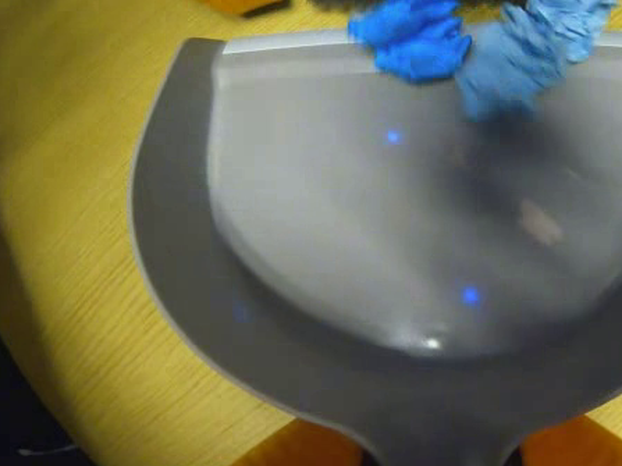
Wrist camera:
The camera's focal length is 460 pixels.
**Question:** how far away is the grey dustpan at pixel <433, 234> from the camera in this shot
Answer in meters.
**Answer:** Around 0.149 m.

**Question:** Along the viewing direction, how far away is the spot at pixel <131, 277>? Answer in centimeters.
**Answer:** Around 18.4 cm.

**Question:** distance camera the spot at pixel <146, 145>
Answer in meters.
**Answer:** Around 0.149 m.

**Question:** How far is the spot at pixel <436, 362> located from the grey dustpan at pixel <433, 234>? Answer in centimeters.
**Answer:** Around 5.0 cm.

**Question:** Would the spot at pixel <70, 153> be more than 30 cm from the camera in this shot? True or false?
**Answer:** False.

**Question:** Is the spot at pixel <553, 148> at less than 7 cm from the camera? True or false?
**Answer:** False.

